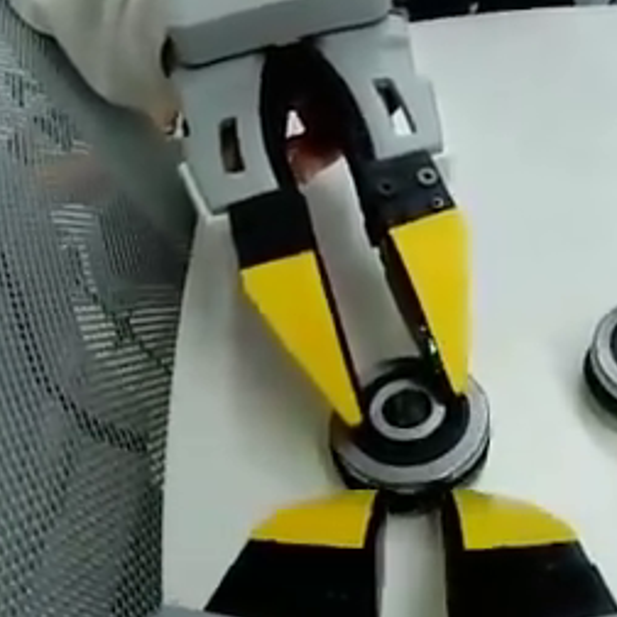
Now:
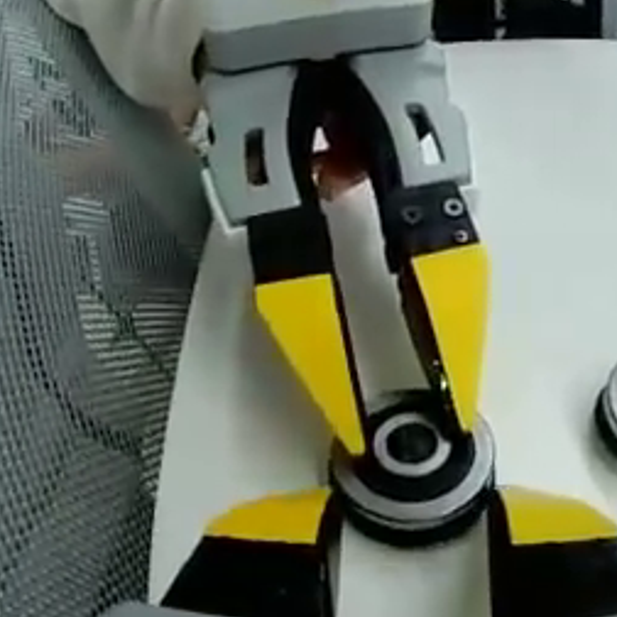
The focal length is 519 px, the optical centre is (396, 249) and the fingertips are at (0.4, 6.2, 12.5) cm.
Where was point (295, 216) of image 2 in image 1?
[274, 199]
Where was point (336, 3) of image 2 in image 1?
out of view
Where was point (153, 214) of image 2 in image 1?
[141, 216]
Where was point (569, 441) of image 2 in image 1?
[560, 397]
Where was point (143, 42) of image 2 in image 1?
[113, 45]
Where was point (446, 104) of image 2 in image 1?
[413, 76]
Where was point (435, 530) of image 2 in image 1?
[434, 492]
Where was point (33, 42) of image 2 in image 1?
[9, 57]
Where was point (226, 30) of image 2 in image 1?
[190, 24]
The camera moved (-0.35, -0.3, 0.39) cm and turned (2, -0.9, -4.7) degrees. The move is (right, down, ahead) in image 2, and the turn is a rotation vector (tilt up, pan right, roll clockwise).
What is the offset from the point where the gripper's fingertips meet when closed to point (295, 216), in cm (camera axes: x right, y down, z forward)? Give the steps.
Same point in image 1: (274, 199)
Lens distortion: small
Without the rotation = (274, 199) rotated by (-2, 0.9, 4.7) degrees = (287, 208)
Shift in x = 287 - 295 = -8 px, too small to triangulate
Depth ≈ 14.0 cm
Right of the camera = (x - centre x) · depth / focal length = (295 - 396) · 14.0 / 519 = -2.7 cm
Down from the camera = (y - centre y) · depth / focal length = (216 - 249) · 14.0 / 519 = -0.9 cm
Offset = (right, down, depth) - fingertips = (-2.7, -0.9, 14.0) - (0.4, 6.2, 12.5) = (-3.1, -7.1, 1.5) cm
Would the fingertips close on that exact spot? no
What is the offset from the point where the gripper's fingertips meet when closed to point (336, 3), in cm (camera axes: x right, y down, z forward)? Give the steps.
Same point in image 1: out of view, so can't triangulate
Depth ≈ 13.8 cm
Right of the camera ≈ -1.7 cm
Down from the camera ≈ -7.1 cm
Offset = (right, down, depth) - fingertips = (-1.7, -7.1, 13.8) - (0.4, 6.2, 12.5) = (-2.1, -13.3, 1.3) cm
Would the fingertips close on that exact spot? no
